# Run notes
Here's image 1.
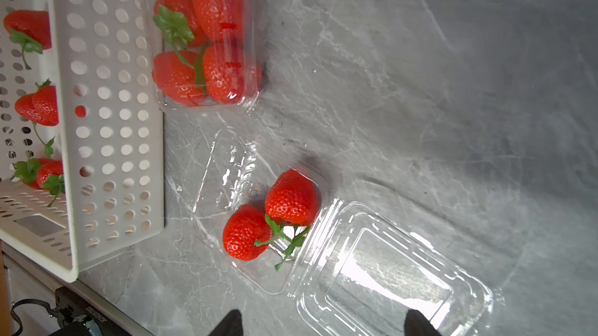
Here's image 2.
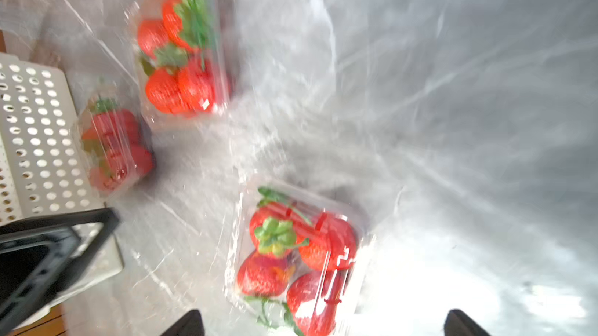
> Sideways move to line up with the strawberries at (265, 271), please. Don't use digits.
Four centimetres left.
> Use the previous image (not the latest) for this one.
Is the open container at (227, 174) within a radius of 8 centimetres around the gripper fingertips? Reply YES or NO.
NO.
